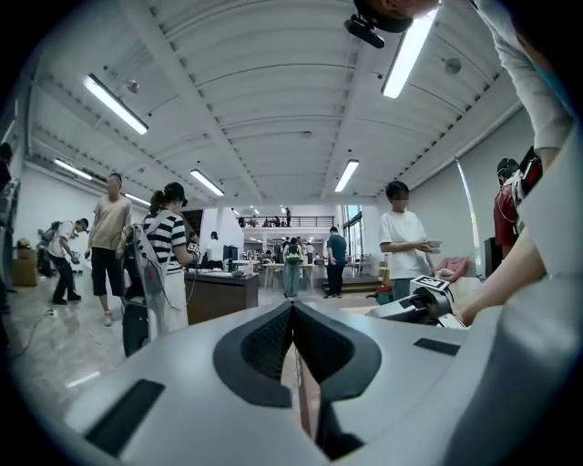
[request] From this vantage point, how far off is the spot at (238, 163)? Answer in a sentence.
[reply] From the viewpoint of this photo, the spot at (238, 163) is 2.5 metres away.
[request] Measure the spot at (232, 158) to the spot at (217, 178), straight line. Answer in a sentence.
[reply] Between the spot at (232, 158) and the spot at (217, 178), the distance is 1.2 metres.
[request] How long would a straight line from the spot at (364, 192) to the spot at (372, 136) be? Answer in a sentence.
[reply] The distance from the spot at (364, 192) to the spot at (372, 136) is 2.3 metres.
